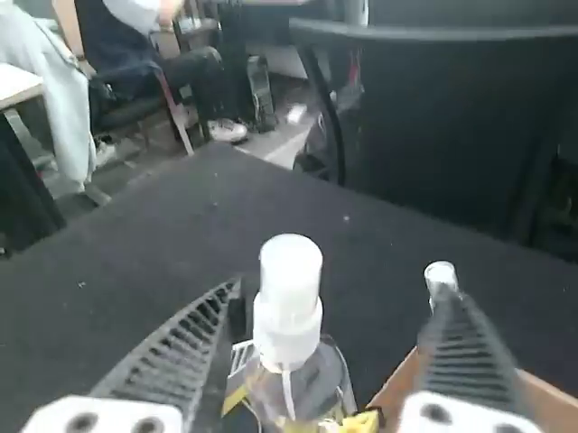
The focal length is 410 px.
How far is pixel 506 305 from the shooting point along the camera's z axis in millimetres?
397

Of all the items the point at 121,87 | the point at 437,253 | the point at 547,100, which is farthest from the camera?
the point at 121,87

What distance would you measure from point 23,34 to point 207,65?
2.603ft

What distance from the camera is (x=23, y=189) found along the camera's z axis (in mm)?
1410

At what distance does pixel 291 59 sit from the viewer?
2390 mm

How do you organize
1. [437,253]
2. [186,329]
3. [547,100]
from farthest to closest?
1. [547,100]
2. [437,253]
3. [186,329]

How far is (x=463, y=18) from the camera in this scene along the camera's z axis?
0.596 metres

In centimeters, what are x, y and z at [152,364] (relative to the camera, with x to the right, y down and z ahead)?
(-2.8, 3.3, 8.8)

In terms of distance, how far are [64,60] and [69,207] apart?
0.693 meters

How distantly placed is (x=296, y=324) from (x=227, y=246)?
36.5cm

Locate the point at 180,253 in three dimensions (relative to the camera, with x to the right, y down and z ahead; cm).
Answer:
(-13.2, 5.3, 51.9)

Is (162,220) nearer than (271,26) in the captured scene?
Yes

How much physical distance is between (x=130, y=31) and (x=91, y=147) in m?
0.552

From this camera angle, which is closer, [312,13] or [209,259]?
[209,259]

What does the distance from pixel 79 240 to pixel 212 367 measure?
0.548m

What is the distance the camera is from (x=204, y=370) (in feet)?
0.288

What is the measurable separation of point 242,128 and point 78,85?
0.846 m

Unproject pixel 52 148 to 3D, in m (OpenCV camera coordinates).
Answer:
(-1.013, -0.281, 1.800)

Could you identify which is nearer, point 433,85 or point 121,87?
point 433,85

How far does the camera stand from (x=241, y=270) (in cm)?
48.1

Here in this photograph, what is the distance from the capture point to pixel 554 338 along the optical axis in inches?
14.30

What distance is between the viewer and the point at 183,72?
202.7cm

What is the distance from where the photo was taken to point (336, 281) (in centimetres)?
44.7
